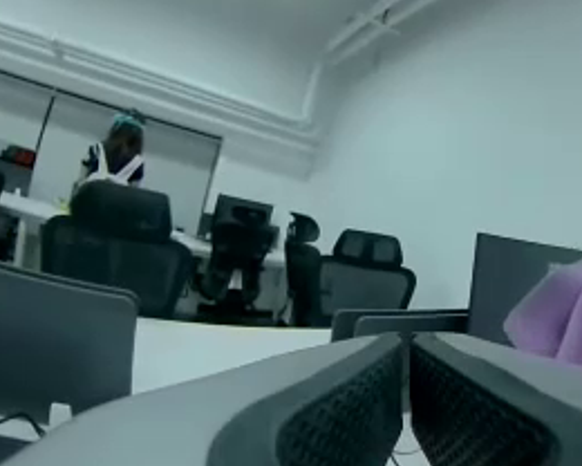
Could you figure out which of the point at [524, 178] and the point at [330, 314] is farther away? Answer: the point at [330, 314]
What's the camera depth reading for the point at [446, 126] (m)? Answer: about 1.89 meters
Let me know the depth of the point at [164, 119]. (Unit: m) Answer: about 3.38 meters
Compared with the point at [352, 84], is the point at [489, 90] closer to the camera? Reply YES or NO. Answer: YES
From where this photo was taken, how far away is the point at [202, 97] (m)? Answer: about 2.97 meters
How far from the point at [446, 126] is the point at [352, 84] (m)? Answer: about 1.64 meters
